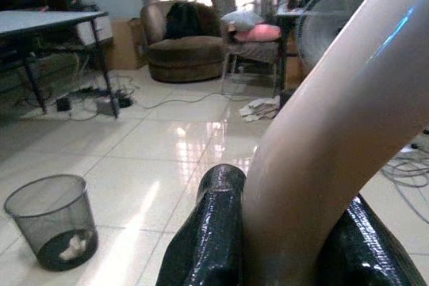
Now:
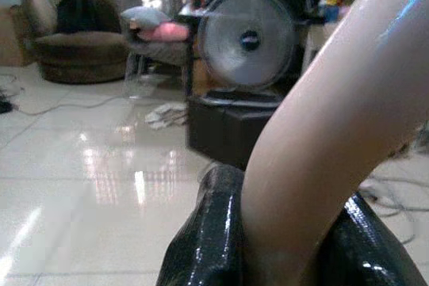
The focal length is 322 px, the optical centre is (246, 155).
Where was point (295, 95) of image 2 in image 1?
on the gripper
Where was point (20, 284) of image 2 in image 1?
[149, 238]
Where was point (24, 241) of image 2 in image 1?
[150, 206]
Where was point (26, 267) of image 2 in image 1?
[152, 226]
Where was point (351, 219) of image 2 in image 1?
on the gripper
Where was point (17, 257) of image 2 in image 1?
[145, 218]
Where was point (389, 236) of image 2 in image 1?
on the gripper
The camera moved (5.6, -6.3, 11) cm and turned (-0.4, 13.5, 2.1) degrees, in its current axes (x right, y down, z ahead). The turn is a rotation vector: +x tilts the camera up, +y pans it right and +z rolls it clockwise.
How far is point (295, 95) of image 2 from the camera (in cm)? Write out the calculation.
Same point in image 1: it moves with the camera, so can't triangulate
Depth ~ 6.3 cm
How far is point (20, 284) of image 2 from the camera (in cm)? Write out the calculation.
Same point in image 1: (149, 238)
Lens distortion: small
Without the rotation = (149, 238) rotated by (0.4, -13.5, -2.1) degrees = (62, 250)
Parallax in x = 62 - 20 = 42 px
Pixels from centre = 62 - 246 = -184 px
Depth = (focal length * move right - pixels from centre * move ahead) / parallax = (322 * 5.6 - (-184) * 11) / 42 = (1803.2 - (-2024)) / 42 = 3827.2 / 42 = 91.1 cm
